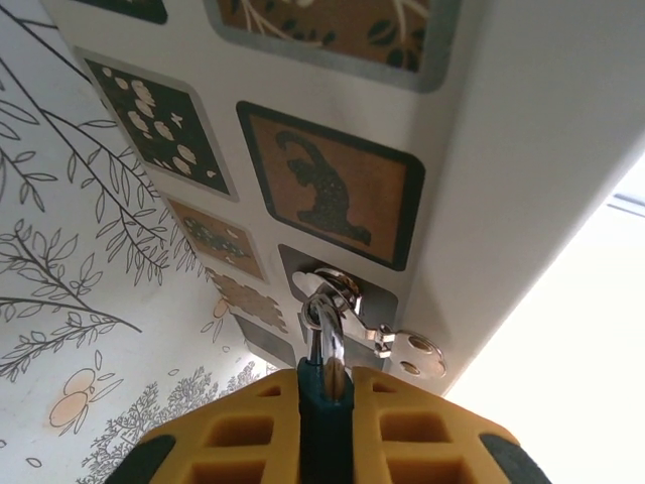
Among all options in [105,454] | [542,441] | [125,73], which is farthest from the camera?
[542,441]

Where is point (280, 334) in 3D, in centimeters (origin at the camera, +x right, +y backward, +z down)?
(-1.4, -14.7, 3.4)

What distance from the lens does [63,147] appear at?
7.5 centimetres

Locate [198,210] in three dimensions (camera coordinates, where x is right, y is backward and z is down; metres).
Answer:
(-0.029, -0.097, -0.008)

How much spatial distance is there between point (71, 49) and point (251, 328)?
0.385ft

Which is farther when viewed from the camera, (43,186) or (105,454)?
(105,454)

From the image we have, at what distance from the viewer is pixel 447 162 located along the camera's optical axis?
51mm

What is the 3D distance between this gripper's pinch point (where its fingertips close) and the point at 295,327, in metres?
0.038

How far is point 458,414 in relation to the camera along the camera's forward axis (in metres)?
0.069

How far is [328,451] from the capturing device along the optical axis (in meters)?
0.074

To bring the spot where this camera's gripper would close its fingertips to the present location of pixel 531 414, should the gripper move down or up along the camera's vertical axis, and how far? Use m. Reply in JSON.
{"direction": "down", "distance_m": 0.270}

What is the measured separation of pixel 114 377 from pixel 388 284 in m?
0.087

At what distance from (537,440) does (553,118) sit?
2.681ft

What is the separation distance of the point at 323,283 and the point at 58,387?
0.071 metres

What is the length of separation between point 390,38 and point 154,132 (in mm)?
54

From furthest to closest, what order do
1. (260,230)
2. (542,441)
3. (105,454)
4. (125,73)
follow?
(542,441)
(105,454)
(260,230)
(125,73)

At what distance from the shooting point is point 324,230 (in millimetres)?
75

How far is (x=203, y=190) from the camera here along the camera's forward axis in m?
0.088

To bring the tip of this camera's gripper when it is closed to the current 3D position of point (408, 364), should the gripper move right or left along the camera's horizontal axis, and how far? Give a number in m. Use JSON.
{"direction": "right", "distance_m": 0.022}

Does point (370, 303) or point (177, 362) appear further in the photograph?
point (177, 362)

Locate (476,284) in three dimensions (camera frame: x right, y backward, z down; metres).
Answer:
(0.026, -0.066, 0.007)

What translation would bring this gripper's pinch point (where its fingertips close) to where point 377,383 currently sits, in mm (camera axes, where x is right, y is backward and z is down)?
(11, 11, -5)

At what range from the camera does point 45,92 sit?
69 millimetres

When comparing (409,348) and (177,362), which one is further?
(177,362)

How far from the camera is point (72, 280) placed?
88 mm

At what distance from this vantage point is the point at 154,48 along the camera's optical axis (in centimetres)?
6.0
